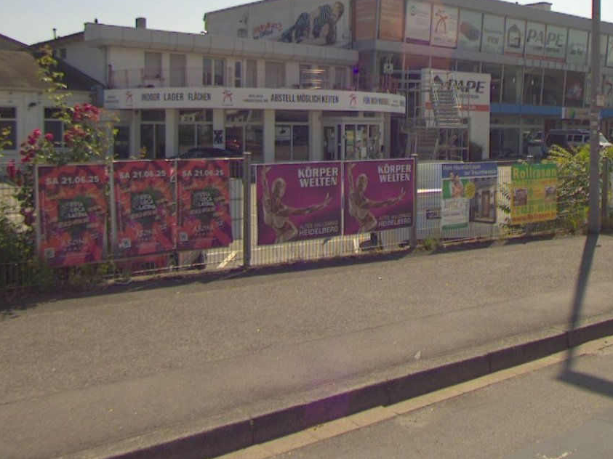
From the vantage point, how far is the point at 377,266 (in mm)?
7817

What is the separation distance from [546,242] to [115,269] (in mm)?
5830

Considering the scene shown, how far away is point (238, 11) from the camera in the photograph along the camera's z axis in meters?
52.2

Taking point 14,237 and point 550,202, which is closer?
point 14,237

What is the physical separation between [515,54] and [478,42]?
13.7 ft

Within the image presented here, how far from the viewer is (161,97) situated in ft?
101

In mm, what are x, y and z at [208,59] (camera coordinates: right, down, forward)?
(-5189, -8697, 37754)

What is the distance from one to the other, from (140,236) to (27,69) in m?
32.3

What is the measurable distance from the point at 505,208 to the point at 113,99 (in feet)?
83.1

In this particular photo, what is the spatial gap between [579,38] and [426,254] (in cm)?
5258

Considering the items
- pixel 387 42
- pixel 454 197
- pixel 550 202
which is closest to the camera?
pixel 454 197

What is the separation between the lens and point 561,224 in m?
11.4

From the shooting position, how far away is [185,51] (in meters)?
36.0

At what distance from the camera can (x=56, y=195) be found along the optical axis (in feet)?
20.6

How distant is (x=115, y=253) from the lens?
662 cm

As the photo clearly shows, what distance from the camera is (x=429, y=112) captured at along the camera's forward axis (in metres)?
43.4

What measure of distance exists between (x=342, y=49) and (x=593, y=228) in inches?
1271

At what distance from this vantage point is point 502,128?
63306mm

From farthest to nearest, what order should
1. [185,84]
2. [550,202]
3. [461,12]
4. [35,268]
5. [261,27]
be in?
[261,27] > [461,12] > [185,84] > [550,202] > [35,268]

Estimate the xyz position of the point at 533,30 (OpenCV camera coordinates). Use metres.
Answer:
(16.60, -14.00, 51.18)

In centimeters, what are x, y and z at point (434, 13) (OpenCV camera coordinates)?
(814, -1316, 4444)

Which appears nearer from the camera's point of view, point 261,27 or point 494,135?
point 261,27

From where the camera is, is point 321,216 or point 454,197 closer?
point 321,216
